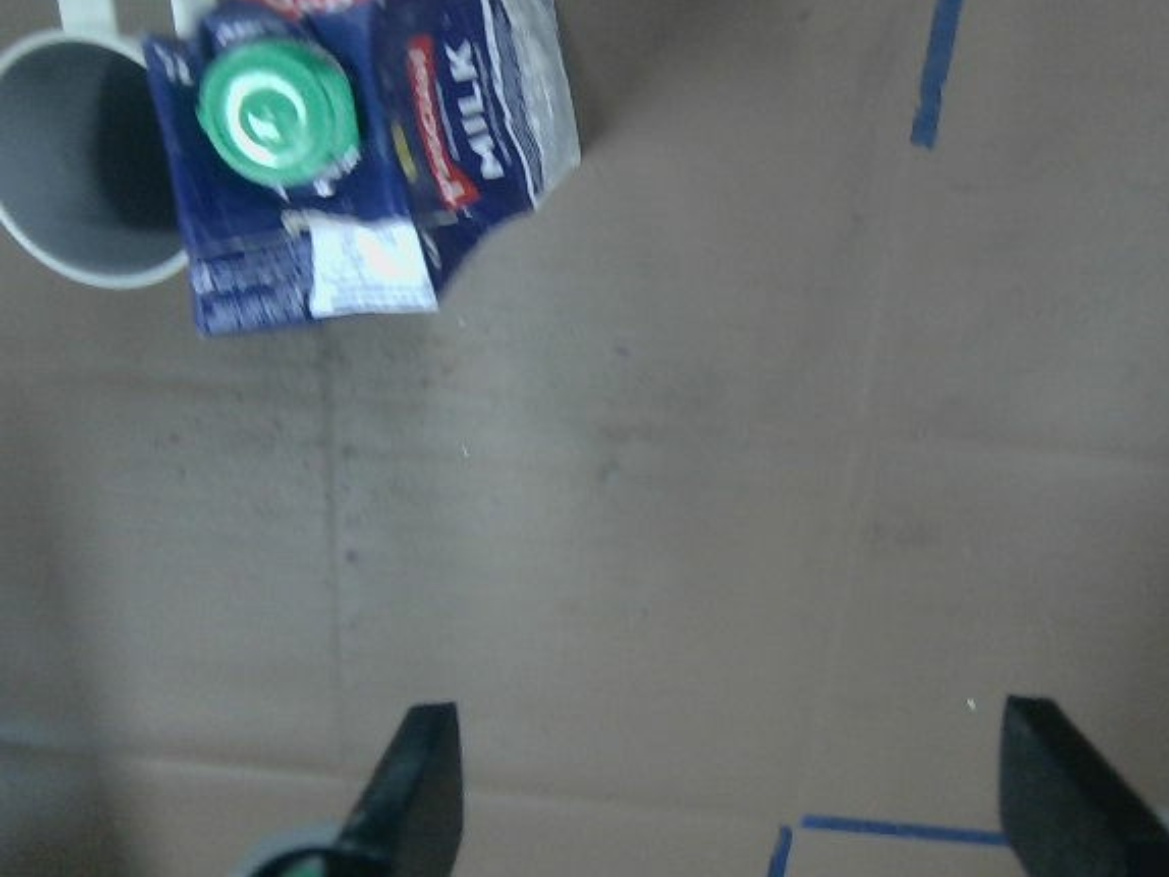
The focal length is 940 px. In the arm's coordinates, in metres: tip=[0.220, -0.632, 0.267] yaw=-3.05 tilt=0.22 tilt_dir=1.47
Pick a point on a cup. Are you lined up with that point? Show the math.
Cup: at (88, 206)
Where the gripper would land: (709, 331)
Error right in the image ≈ -0.234 m
Error up in the image ≈ 0.066 m
Image right, in the arm's axes = (cos(yaw), sin(yaw)) = (cos(-3.05), sin(-3.05)) = (-0.996, -0.091)
Image up, in the arm's axes = (-sin(yaw), cos(yaw)) = (0.091, -0.996)
Move = error right · image right + error up · image up = -0.234 · (-0.996, -0.091) + 0.066 · (0.091, -0.996) = (0.239, -0.044) m
Goal = tip + move = (0.220, -0.632) + (0.239, -0.044) = (0.459, -0.676) m
Distance to move = √(0.239² + (-0.044)²) = 0.243 m
Lined up (within 0.02 m)? 0.243 ≥ 0.02, so no
